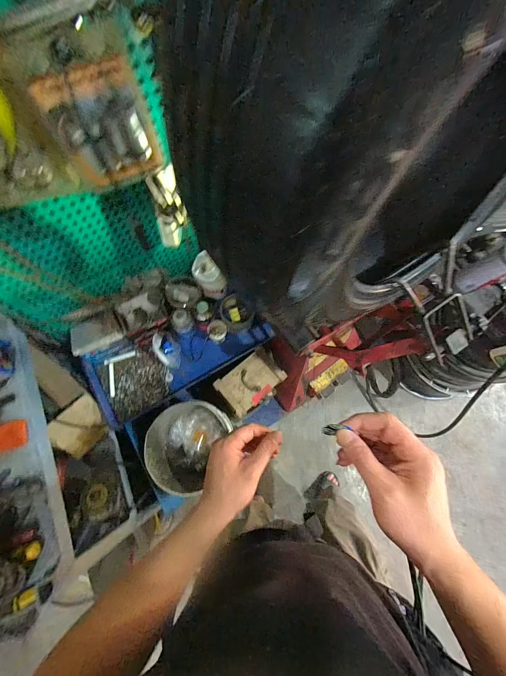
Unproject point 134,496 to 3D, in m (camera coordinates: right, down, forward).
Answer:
(-0.392, 0.523, 0.913)

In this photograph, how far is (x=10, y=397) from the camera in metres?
0.66

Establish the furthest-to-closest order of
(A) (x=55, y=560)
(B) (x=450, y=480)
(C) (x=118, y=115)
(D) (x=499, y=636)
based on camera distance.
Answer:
(B) (x=450, y=480)
(A) (x=55, y=560)
(C) (x=118, y=115)
(D) (x=499, y=636)

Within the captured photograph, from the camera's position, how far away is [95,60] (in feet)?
0.88

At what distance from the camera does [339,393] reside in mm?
1469

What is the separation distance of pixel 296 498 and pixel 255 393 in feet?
1.99

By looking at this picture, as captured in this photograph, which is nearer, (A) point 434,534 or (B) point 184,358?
(A) point 434,534

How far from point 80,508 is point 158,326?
573 mm

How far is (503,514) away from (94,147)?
1.82m

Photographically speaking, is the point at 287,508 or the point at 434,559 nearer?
the point at 434,559

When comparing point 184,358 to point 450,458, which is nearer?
point 184,358

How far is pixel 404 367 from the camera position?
142.3cm

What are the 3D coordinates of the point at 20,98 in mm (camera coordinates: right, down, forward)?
(-230, -236, 272)

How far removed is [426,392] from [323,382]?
0.64 m

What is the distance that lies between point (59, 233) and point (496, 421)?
6.263ft

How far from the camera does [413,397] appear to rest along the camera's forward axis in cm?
142.6

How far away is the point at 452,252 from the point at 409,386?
3.554 ft

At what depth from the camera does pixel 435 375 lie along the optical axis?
4.086 feet

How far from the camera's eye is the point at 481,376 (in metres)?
1.10

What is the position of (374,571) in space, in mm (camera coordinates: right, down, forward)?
(212, 410, 484)

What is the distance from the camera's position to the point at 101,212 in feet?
1.88

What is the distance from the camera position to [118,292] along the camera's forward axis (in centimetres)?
77.9

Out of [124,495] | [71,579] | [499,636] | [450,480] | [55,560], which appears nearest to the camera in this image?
[499,636]
